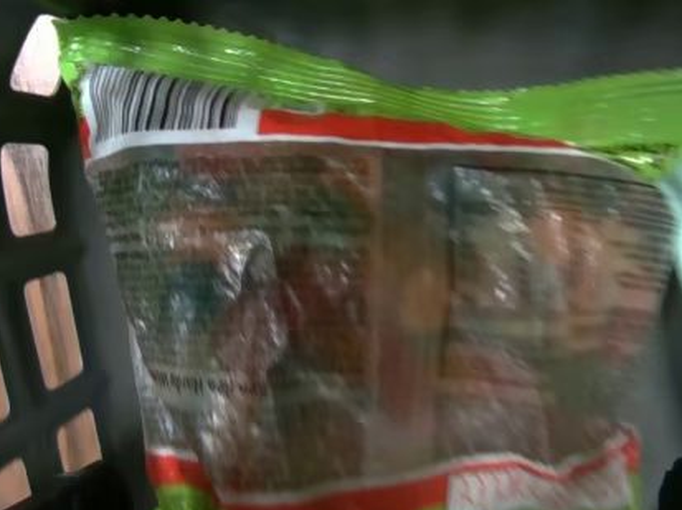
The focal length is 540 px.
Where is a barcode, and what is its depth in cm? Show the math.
Location: (144, 101)
Edges: (90, 105), (252, 94)
Apparent size = sqrt((252 - 90)^2 + (105 - 94)^2) = 162 px
Actual size: about 3.2 cm
Depth = focal length * actual size / apparent size = 540 * 3.2 / 162 = 10.7 cm
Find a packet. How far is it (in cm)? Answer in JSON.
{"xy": [393, 261], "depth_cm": 9.9}
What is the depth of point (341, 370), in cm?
9.9
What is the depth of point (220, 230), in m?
0.098
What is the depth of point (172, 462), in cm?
10.7
